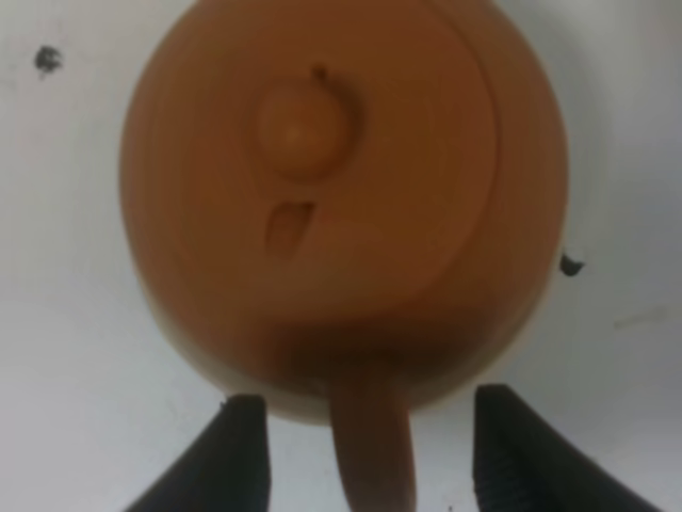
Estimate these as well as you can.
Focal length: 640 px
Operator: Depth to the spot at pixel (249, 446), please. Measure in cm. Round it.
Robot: 10 cm
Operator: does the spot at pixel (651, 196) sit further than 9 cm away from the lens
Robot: yes
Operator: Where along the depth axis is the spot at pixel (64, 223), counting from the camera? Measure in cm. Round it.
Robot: 17 cm
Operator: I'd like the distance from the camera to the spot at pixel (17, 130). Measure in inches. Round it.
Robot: 7 in
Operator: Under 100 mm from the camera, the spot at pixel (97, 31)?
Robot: no
